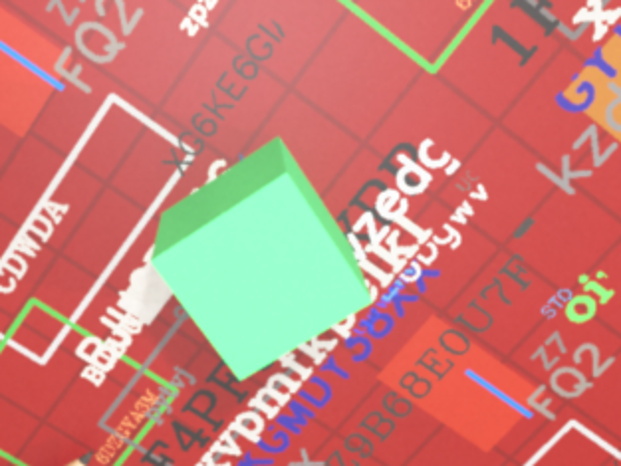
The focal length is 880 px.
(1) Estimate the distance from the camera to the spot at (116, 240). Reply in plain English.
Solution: I'd estimate 23.0 centimetres.
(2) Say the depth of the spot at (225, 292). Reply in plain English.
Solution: Roughly 19.8 centimetres.
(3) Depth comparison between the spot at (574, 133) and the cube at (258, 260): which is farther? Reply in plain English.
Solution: I'd go with the spot at (574, 133).
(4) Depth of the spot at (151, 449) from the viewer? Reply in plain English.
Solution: That's 25.2 centimetres.
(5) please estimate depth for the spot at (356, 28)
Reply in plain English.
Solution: It's about 21.9 centimetres away.
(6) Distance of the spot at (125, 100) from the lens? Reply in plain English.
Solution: 21.9 centimetres, roughly.
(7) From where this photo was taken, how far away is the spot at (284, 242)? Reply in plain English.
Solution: Looks like 19.6 centimetres.
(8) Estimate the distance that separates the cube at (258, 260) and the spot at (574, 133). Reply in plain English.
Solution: About 9.1 centimetres, straight-line.
